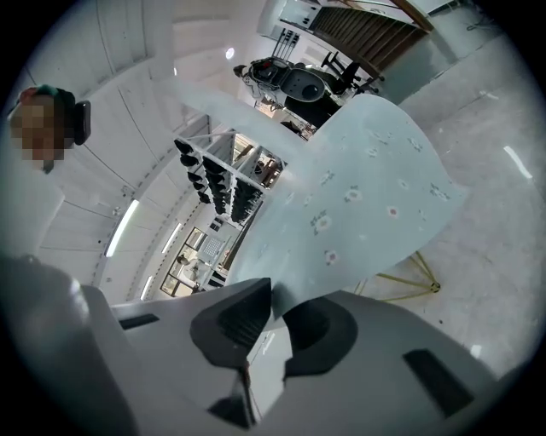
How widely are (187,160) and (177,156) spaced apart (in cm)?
159.4

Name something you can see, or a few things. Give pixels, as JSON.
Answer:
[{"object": "table legs", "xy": [424, 271]}]

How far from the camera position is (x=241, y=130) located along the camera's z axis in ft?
3.966

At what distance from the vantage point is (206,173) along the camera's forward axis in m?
1.339

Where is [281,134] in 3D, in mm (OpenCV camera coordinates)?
(50, -843, 1203)

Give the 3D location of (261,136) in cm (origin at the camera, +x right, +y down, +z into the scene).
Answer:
(-16.1, -81.9, 121.1)

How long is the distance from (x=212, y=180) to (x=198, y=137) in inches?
19.51

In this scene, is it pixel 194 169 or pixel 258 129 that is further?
pixel 194 169

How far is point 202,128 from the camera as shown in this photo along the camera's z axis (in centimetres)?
138.7

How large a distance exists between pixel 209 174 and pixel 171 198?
2933 millimetres

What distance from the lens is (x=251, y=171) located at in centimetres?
178.0

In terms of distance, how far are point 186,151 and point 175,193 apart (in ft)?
9.609

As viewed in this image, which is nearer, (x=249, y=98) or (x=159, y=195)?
(x=159, y=195)

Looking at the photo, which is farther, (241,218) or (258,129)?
(241,218)

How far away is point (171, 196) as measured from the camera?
3.098 metres

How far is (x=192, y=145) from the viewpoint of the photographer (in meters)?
1.058

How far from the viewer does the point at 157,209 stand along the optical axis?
106.68 inches

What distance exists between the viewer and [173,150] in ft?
7.035
